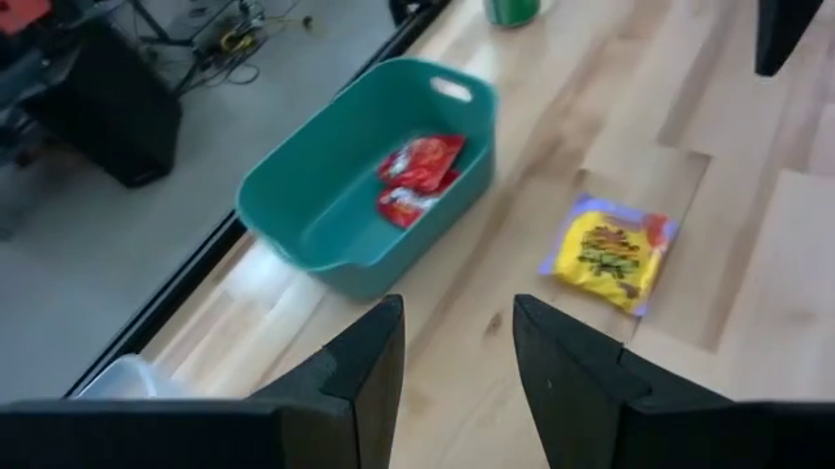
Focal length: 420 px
Find the left/right offset of the teal bin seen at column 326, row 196 relative to the tips of the gripper. Report lengths in cm.
=> Left by 10.2 cm.
Could you tell me how far to the left or right the lone yellow packet is from the fingers? Report lengths in cm.
=> Right by 12.0 cm.
If the gripper moves 30 cm in the direction it points, is it still short of the lone yellow packet, or not?
=> Nope.
how much further forward from the gripper tips to the teal bin
Report lengths in cm.
=> Approx. 30.1 cm.
